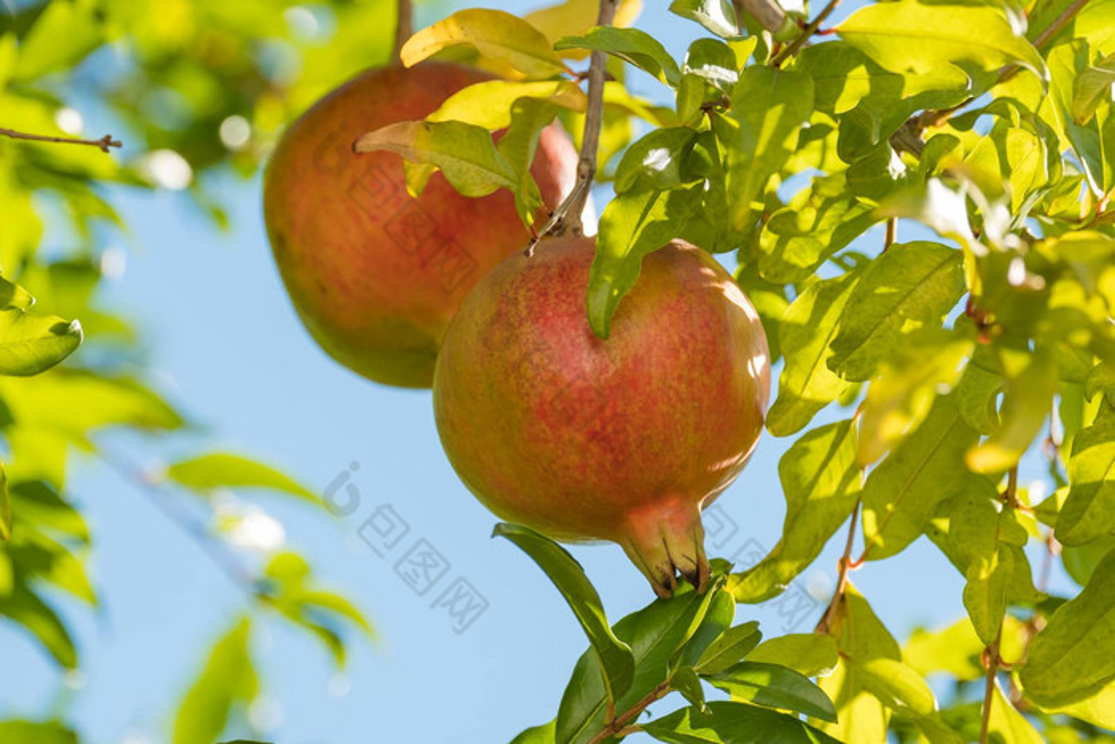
Let's figure out how wide the blurred leaf at (806, 507) is. I need it in inches. About 0.8 inches.
Tell me if the ripe pomegranate at (606, 400) would slide into a 5 inches opening without touching the sides. Write 1 for yes and 0 for no. 1
How long would a straight line from the blurred leaf at (806, 507) to the green leaf at (579, 604) be, in inches? About 3.9 inches.
I'd like the distance from the camera to the green leaf at (579, 604). I need it in inches. About 21.1 inches.
